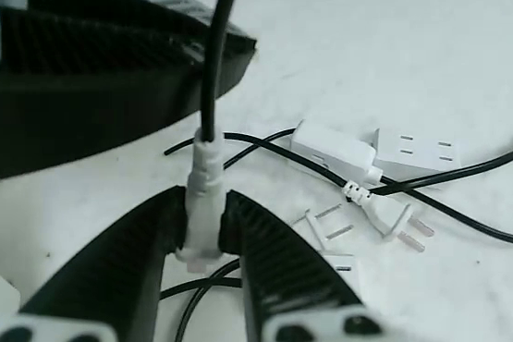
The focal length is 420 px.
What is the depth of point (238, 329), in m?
0.215
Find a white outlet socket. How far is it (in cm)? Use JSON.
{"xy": [416, 152], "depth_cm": 25.7}
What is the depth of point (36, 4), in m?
0.101
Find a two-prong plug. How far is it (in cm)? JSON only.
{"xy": [201, 161], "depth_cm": 11.2}
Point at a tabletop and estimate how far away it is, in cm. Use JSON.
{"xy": [384, 28], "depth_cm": 37.4}
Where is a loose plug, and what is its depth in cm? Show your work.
Pixel: (384, 214)
Edges: (380, 232), (393, 199)
Size in the image = sqrt((393 - 380)^2 + (232 - 199)^2) = 35 px
Actual size ≈ 2.2 cm
Distance from the camera = focal length * actual size / size in the image = 420 * 2.2 / 35 = 26.4 cm
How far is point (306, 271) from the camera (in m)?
0.093
